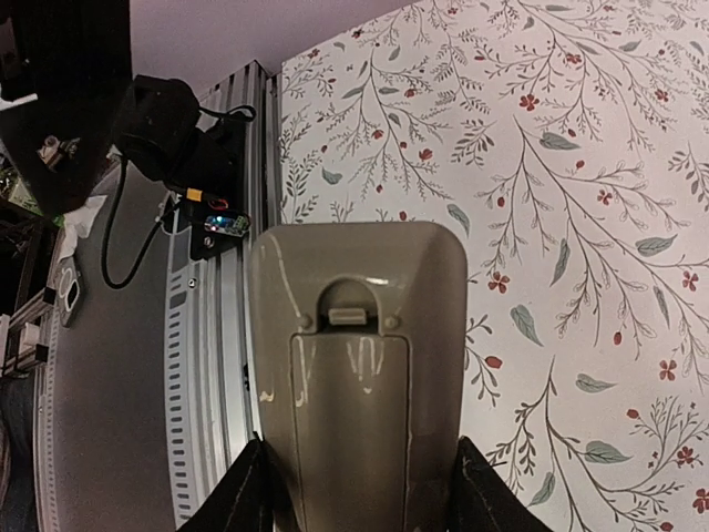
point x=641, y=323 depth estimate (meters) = 0.192
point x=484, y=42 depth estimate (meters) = 0.327
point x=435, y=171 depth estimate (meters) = 0.298
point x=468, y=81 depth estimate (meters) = 0.318
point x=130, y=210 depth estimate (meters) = 0.502
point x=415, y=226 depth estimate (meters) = 0.080
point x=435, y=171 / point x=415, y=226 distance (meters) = 0.234
